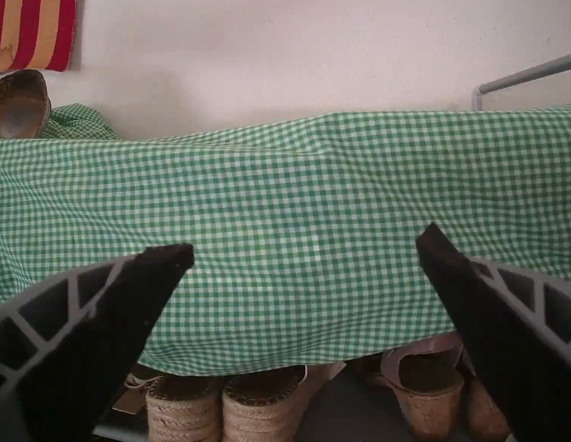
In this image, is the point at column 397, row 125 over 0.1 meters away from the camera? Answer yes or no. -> yes
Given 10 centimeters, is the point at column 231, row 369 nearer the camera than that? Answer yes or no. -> no
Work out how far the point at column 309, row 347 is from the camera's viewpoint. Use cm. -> 25.8 centimeters
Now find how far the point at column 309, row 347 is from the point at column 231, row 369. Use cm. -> 5.7 centimeters
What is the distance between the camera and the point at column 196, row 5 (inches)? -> 21.7 inches
